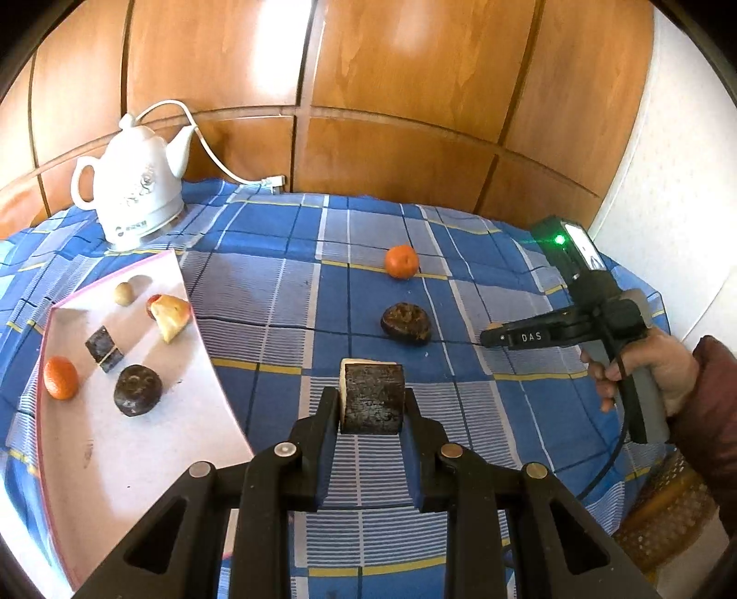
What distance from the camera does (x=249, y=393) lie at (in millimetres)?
203

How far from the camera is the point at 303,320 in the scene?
0.268m

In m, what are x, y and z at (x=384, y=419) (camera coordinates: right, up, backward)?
(0.007, -0.037, -0.101)

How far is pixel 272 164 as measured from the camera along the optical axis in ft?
1.479

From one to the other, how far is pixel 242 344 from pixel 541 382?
0.307 m

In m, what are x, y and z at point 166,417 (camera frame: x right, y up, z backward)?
(-0.153, -0.074, -0.169)

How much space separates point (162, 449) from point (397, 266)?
11.74 inches

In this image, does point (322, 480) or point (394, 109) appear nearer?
point (322, 480)

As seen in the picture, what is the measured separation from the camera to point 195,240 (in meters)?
0.324

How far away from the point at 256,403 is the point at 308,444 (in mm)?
141

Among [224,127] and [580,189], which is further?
[580,189]

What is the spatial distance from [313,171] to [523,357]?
1.531 ft

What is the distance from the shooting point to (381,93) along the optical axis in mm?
371

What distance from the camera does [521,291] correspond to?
1.249 feet

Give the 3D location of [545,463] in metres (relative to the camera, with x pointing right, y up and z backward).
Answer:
(0.161, -0.128, -0.194)

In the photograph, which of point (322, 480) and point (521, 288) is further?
point (521, 288)

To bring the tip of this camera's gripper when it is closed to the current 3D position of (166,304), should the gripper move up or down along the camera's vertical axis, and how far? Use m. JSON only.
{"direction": "up", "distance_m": 0.048}

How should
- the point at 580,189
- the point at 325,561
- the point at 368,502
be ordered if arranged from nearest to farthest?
the point at 325,561 → the point at 368,502 → the point at 580,189

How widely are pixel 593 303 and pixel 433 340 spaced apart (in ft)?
0.532

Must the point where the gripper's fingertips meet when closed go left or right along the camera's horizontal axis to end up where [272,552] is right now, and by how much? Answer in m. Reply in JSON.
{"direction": "left", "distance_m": 0.018}

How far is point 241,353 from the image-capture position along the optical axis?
22.8 cm

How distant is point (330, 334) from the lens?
10.34 inches

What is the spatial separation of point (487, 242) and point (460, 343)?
0.274 m

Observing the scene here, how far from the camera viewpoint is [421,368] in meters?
0.256

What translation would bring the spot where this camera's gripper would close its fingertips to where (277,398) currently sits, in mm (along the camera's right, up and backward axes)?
(-69, -25, -76)

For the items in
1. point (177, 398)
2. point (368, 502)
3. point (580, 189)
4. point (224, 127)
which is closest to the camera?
point (368, 502)

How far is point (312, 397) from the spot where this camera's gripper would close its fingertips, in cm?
9.6
